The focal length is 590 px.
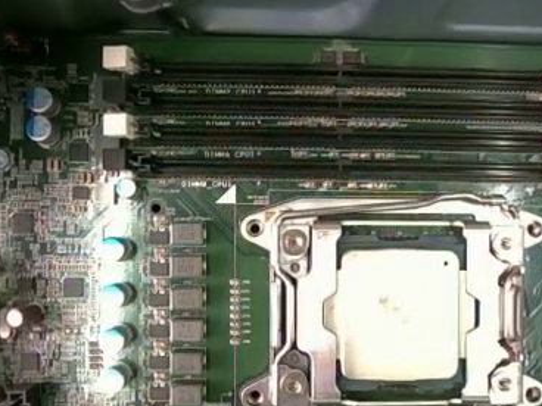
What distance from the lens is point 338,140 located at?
0.644 ft

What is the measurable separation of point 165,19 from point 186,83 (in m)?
0.021

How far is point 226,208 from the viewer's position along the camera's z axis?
19.7 cm

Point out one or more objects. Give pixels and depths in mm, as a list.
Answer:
- motherboard [211, 312]: 194 mm

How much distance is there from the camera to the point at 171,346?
0.630ft

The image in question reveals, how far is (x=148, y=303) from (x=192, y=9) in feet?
0.315

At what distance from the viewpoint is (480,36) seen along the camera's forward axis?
19.8cm

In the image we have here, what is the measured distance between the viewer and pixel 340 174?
7.71 inches

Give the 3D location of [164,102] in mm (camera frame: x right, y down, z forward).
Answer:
(-35, -33, 196)

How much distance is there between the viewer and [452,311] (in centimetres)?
18.7

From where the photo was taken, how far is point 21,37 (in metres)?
0.189

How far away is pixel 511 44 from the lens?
200 mm

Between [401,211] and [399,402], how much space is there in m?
0.064

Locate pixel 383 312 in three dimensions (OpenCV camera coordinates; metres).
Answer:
(0.037, 0.036, 0.187)

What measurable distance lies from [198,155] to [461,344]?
108 millimetres
